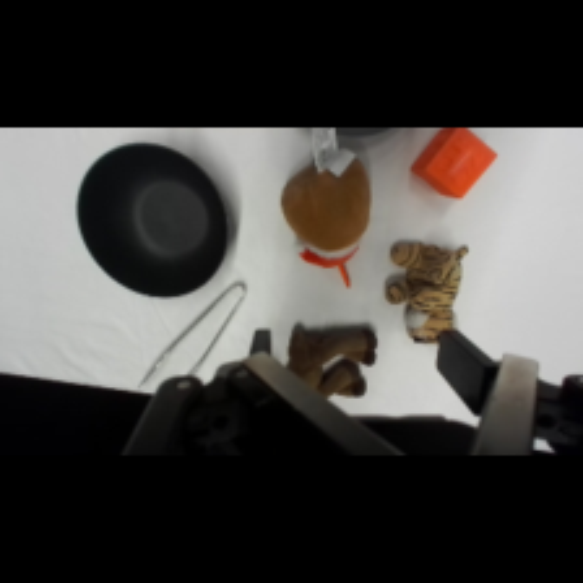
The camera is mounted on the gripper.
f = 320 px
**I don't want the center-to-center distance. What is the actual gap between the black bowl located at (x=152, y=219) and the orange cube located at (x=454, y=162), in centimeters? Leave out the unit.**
22.1

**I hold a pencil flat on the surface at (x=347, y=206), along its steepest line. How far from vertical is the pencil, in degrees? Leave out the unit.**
68

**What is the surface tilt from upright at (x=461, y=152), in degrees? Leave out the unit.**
87

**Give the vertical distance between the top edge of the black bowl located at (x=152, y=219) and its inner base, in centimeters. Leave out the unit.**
6.2

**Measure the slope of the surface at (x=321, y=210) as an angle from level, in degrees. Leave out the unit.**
10

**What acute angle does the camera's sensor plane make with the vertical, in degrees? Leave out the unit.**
70

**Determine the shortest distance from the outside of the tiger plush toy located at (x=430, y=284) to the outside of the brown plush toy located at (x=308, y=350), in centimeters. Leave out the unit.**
4.3

